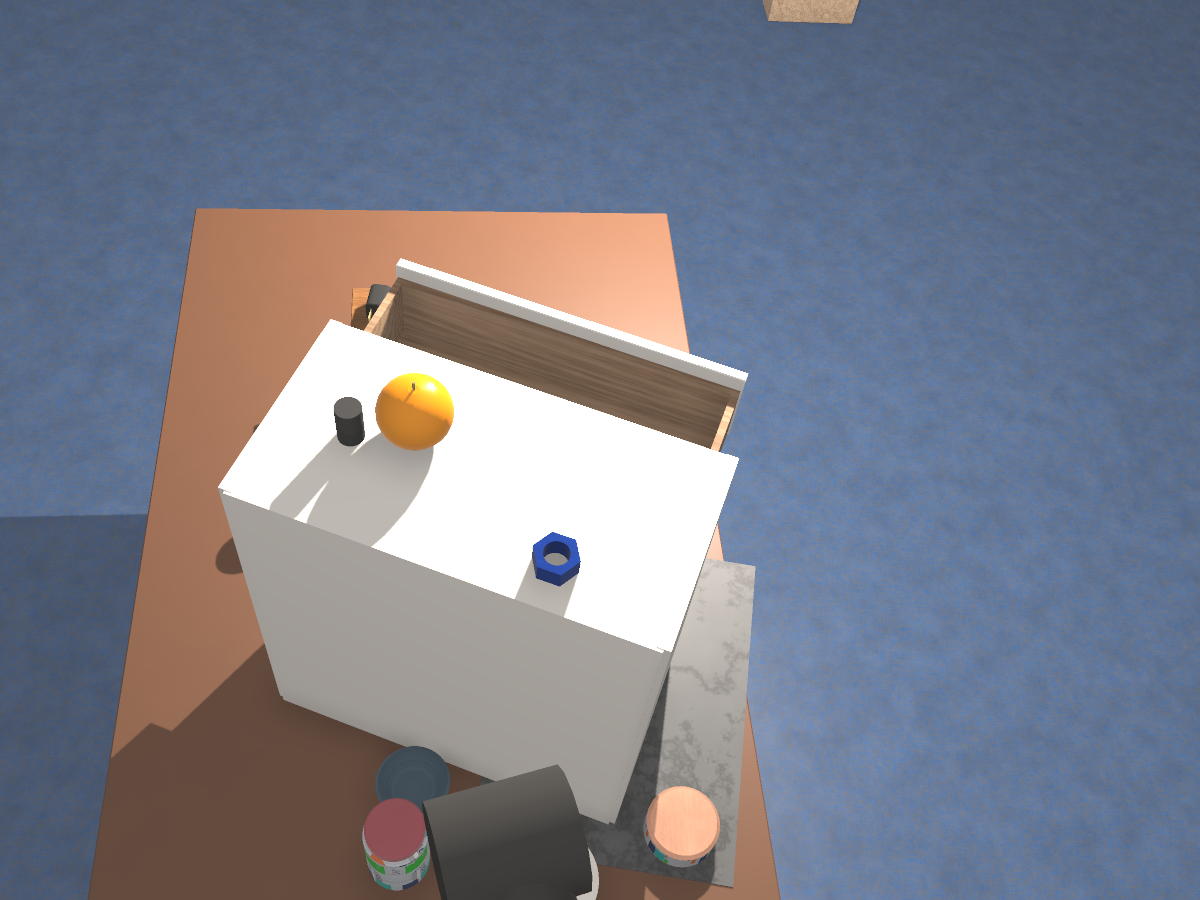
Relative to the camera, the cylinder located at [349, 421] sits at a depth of 4 ft.
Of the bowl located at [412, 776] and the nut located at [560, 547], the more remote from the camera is the bowl.
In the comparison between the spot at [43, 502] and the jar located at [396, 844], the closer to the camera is the jar located at [396, 844].
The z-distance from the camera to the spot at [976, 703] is 8 ft.
